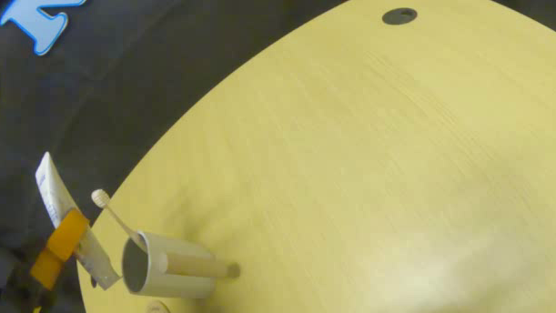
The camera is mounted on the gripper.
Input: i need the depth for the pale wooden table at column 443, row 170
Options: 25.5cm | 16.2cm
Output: 25.5cm
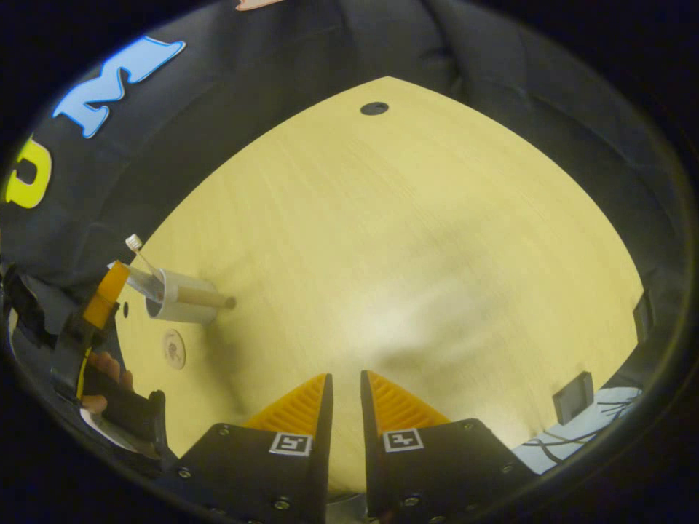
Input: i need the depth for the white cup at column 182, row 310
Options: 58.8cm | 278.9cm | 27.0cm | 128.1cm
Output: 27.0cm
